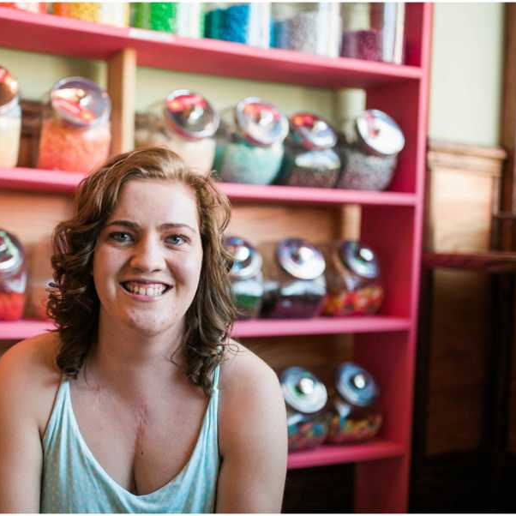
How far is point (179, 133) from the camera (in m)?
2.002
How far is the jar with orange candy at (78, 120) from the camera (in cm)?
190.9
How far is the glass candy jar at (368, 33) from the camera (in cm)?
223.2
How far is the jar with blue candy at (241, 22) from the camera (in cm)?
208.8
